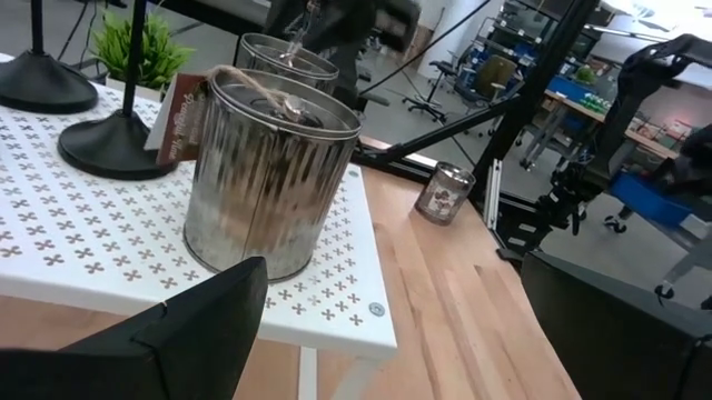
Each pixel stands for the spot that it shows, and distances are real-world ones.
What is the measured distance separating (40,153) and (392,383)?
12.68 inches

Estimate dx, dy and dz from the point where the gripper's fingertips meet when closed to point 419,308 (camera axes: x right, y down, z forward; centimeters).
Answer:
(6.5, 10.9, 33.2)

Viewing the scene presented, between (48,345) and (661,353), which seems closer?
(661,353)

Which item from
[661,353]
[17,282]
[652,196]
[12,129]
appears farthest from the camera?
[652,196]

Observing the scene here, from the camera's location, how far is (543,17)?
13.892ft

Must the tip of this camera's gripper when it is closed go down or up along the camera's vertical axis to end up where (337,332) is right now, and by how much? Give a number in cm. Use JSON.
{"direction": "down", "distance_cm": 4.7}

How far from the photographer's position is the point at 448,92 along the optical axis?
15.721ft

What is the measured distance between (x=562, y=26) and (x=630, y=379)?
74.8 centimetres

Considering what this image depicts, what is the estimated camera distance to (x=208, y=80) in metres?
0.169

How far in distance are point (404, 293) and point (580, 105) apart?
4260mm

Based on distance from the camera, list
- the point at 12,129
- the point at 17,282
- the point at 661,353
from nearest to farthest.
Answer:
1. the point at 661,353
2. the point at 17,282
3. the point at 12,129

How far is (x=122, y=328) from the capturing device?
64 millimetres

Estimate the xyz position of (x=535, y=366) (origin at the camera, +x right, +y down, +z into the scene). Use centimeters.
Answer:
(21.3, 19.5, 43.0)

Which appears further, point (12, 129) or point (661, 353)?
point (12, 129)

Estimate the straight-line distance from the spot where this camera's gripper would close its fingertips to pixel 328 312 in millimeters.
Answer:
97

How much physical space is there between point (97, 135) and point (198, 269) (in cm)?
11.8

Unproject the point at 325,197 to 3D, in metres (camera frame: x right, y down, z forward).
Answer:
(-0.017, -0.003, 0.180)

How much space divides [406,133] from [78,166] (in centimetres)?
324.0

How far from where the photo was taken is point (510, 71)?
428.9cm

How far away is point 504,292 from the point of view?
0.542 m

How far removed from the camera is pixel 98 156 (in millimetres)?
215

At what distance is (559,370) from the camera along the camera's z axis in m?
0.438

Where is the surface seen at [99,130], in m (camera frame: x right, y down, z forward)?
(-0.164, -0.047, 0.225)

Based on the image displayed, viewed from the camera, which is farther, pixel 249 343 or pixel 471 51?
pixel 471 51

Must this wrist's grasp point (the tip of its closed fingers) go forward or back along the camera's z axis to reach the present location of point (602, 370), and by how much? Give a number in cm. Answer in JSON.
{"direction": "back", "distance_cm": 3.3}

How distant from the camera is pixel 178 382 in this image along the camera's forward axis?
6.5 cm

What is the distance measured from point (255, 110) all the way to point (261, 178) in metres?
0.029
